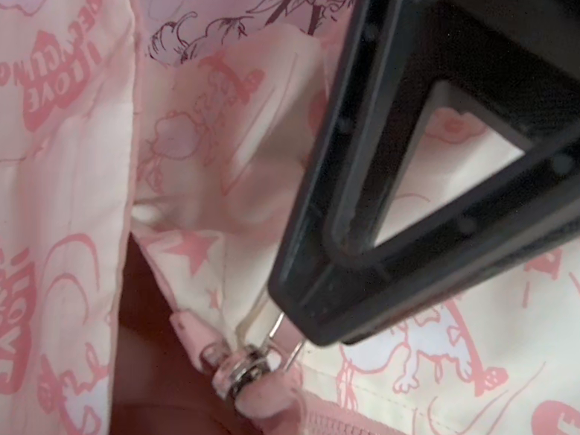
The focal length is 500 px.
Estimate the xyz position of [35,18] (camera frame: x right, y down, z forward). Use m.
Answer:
(-0.090, -0.066, 0.177)

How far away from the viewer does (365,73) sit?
93 mm

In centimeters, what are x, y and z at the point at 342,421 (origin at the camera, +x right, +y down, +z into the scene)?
(1.7, 6.1, 16.1)

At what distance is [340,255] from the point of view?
0.300 feet

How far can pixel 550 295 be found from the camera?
16.2 cm

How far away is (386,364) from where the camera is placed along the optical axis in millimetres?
162

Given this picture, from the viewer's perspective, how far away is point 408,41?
90 mm

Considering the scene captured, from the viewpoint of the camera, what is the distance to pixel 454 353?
0.160 meters

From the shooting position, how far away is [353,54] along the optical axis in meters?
0.090

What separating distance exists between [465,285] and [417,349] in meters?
0.080

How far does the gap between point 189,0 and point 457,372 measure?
188 mm

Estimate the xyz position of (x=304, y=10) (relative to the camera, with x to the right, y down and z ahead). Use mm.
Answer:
(6, -87, 223)

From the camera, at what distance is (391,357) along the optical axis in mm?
162

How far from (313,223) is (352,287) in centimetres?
1.4

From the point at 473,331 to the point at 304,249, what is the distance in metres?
0.090

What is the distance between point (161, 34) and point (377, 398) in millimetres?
172

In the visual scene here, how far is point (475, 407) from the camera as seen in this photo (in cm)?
15.9
